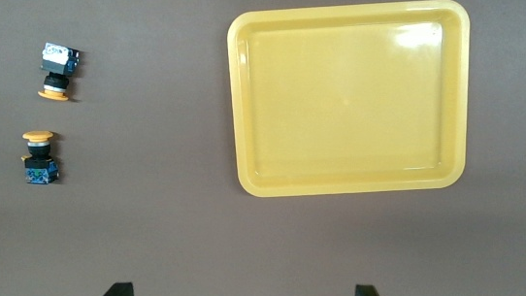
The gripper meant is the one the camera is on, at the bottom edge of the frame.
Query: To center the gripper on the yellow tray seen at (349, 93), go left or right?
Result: Right
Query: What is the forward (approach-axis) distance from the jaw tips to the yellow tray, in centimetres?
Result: Around 40.5 centimetres
